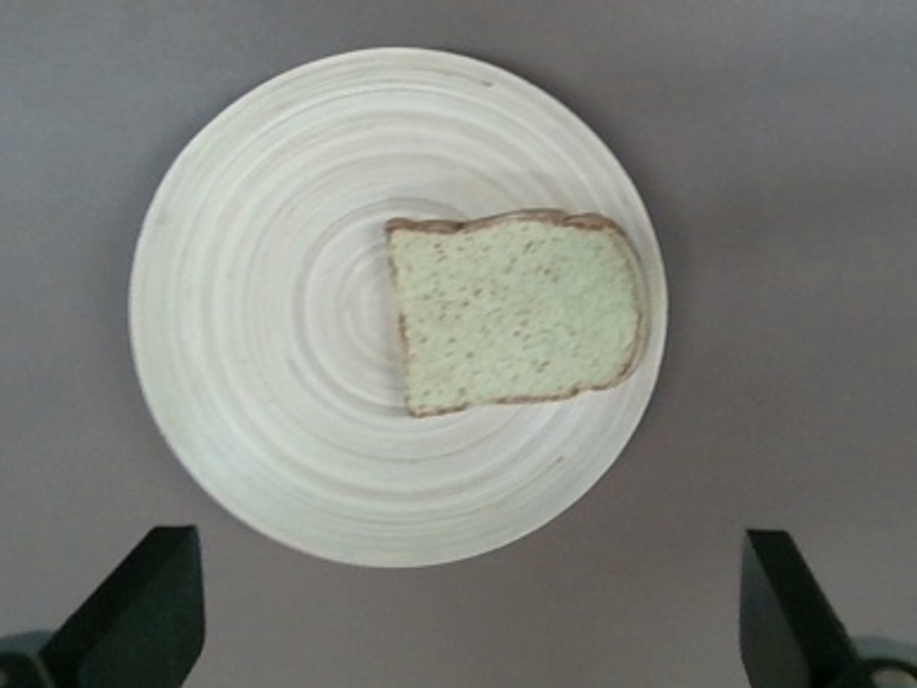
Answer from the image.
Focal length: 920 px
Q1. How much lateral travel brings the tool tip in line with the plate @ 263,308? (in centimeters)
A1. 14.2 cm to the left

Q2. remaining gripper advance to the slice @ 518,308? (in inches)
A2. 14.0 in

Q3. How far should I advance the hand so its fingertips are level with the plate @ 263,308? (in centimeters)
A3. 35.9 cm

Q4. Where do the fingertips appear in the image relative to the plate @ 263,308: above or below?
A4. below

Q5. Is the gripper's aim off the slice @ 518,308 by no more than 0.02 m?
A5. yes

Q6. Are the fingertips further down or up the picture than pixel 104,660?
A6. up

